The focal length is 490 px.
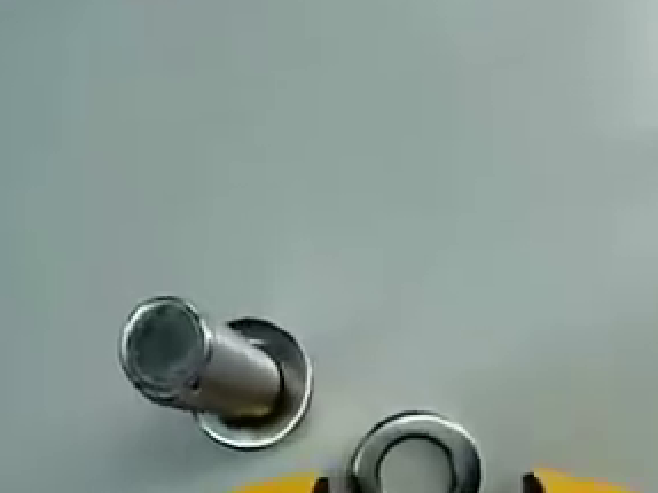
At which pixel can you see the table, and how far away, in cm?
[411,51], 18.6 cm

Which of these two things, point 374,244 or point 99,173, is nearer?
point 374,244

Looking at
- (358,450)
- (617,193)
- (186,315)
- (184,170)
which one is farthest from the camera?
(184,170)

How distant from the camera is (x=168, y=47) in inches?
8.02

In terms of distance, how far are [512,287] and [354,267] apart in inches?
1.99

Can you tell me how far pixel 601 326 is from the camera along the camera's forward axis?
13.5 cm

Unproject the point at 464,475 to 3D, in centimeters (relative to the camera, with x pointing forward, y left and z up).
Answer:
(12.3, -3.6, -6.5)

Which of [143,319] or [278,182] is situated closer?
[143,319]

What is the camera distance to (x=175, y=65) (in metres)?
0.198

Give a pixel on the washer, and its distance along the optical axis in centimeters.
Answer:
[416, 471], 12.7 centimeters

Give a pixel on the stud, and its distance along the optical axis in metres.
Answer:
(193,358), 0.079 metres

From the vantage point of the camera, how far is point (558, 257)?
0.146m

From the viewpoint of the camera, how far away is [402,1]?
199 mm

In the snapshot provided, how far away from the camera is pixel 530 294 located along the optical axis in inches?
5.61

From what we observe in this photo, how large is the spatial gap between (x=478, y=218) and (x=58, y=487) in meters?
0.174

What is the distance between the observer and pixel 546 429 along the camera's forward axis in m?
0.126

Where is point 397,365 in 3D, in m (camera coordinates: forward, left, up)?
(0.139, -0.020, -0.035)

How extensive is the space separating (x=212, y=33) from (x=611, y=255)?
0.190m

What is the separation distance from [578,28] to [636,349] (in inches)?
5.81

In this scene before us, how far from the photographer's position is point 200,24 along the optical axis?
207mm
